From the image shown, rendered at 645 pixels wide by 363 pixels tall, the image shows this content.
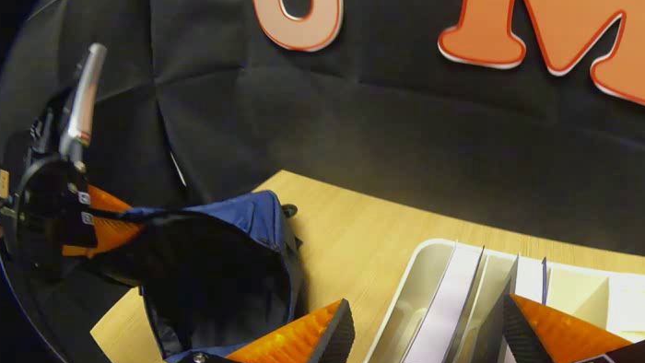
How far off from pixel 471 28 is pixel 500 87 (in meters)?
0.111

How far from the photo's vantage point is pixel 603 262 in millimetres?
392

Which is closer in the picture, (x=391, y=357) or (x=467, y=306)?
(x=467, y=306)

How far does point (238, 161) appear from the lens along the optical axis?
777 millimetres

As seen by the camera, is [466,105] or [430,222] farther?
[430,222]

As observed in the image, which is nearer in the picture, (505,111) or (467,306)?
(467,306)

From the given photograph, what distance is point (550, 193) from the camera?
409 millimetres

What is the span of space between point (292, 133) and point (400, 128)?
25.9 centimetres

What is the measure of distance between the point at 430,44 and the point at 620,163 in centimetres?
38.1

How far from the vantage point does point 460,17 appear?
1.053 feet

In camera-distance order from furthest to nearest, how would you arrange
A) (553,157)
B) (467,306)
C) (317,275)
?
(317,275), (553,157), (467,306)

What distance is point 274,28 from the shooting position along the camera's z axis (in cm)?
52.2

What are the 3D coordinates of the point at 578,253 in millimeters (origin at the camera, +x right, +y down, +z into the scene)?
(526, 189, 435)

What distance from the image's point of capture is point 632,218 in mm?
313

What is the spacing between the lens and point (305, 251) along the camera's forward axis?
602mm

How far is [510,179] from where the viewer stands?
447 millimetres

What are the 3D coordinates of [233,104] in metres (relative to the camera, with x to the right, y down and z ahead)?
(-0.220, -0.197, 0.656)

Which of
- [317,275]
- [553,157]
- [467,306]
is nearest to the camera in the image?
[467,306]

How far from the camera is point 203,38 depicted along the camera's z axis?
1.808ft

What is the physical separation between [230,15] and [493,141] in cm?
60.0

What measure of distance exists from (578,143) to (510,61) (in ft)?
0.604

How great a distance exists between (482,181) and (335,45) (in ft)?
1.297

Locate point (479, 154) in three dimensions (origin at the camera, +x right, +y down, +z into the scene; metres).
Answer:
(0.269, -0.054, 0.455)
